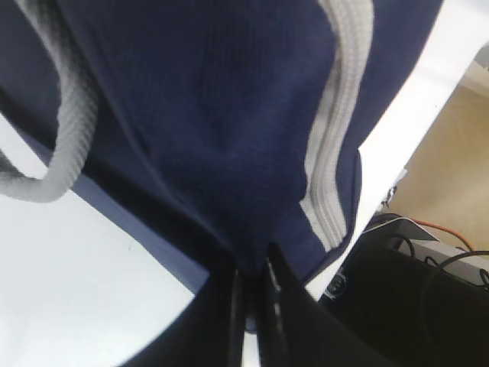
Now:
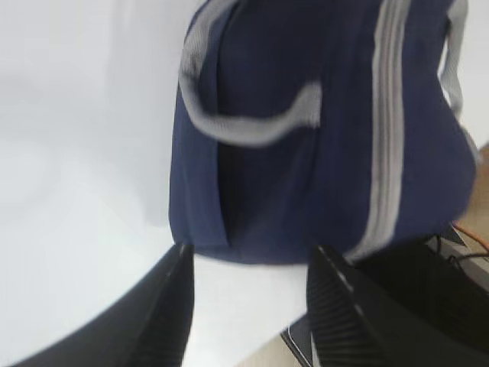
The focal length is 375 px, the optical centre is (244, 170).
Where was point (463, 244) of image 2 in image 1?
[434, 239]
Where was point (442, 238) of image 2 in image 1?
[410, 239]
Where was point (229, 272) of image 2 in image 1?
out of view
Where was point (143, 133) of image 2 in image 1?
[25, 238]
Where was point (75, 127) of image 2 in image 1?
out of view
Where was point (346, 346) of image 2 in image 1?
on the gripper
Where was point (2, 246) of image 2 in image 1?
out of view
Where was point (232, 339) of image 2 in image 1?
out of view
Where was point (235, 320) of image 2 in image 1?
out of view
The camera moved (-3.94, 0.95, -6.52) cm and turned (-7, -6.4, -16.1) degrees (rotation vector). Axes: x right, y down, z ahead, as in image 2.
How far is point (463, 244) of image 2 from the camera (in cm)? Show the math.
Same point in image 1: (434, 239)
Lens distortion: small
Without the rotation = (434, 239) rotated by (7, 6.4, 16.1) degrees = (462, 253)
Shift in y = 253 - 244 = 9 px, too small to triangulate
Depth ≈ 98.7 cm
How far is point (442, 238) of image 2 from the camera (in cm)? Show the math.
Same point in image 1: (410, 239)
Lens distortion: small
Without the rotation = (410, 239) rotated by (7, 6.4, 16.1) degrees = (437, 246)
Shift in y = 246 - 238 = 8 px, too small to triangulate
Depth ≈ 99.0 cm
